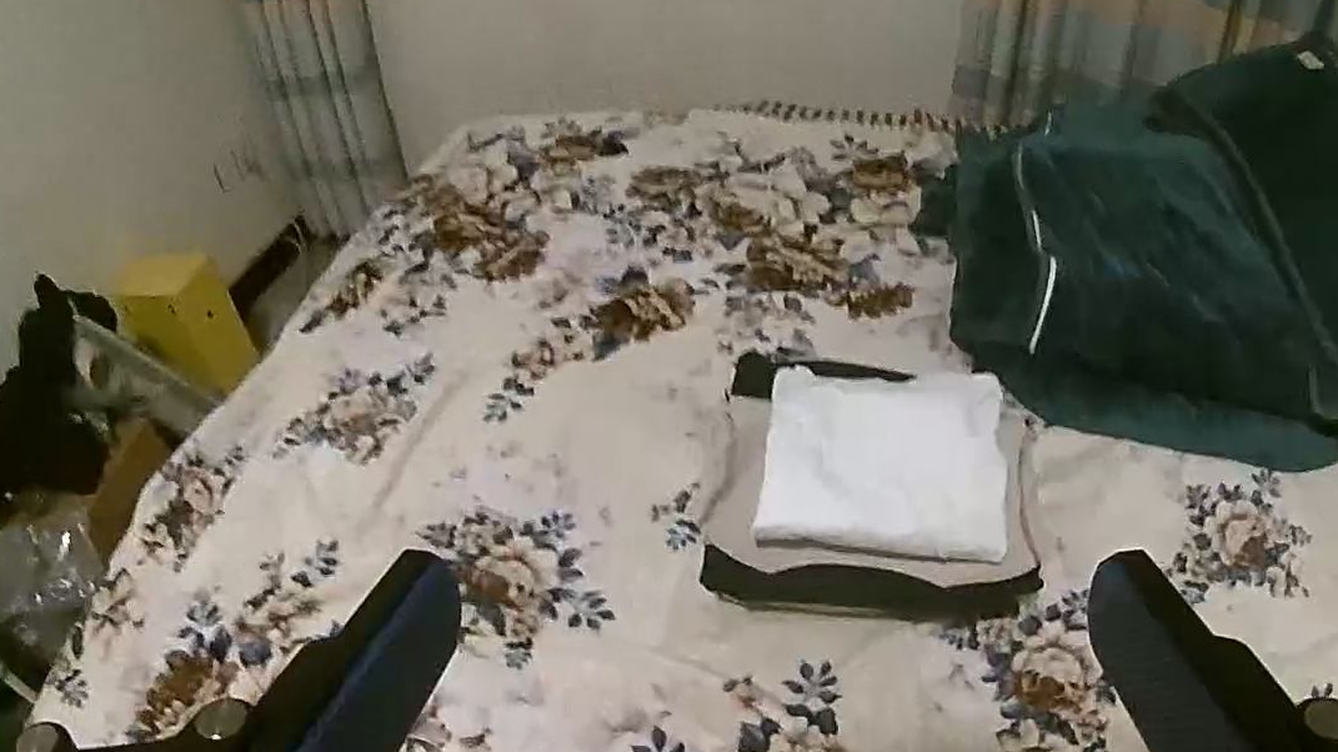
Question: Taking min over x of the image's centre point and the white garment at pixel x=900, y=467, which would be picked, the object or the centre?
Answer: the centre

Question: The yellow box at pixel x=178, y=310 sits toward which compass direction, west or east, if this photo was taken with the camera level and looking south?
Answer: east

